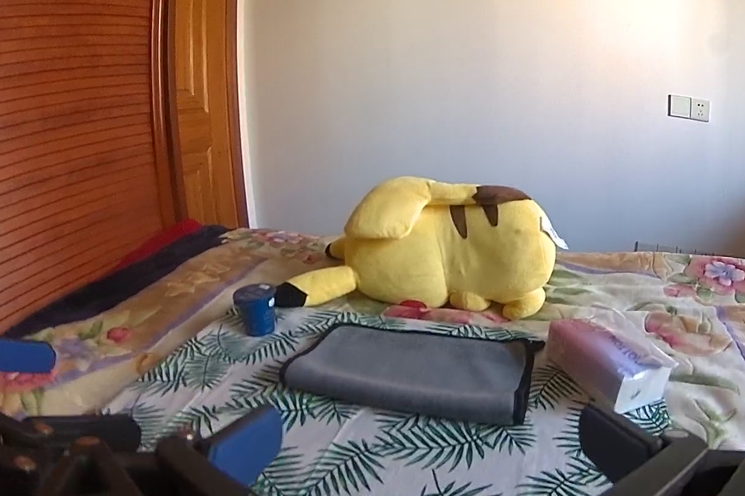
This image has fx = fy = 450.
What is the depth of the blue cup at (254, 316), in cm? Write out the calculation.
True span ≈ 8.0 cm
Edges: (254, 284), (254, 336)
Apparent span = 336 - 284 = 52 px
Distance = focal length · true span / apparent span = 450 · 8.0 / 52 = 69.2 cm
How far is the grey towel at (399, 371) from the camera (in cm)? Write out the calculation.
True span ≈ 29.8 cm
Edges: (285, 362), (529, 383)
Apparent span = √((529 - 285)² + (383 - 362)²) = 245 px
Distance = focal length · true span / apparent span = 450 · 29.8 / 245 = 54.7 cm
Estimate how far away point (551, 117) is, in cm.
156.4
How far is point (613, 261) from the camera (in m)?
0.958
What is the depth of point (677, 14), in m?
1.255
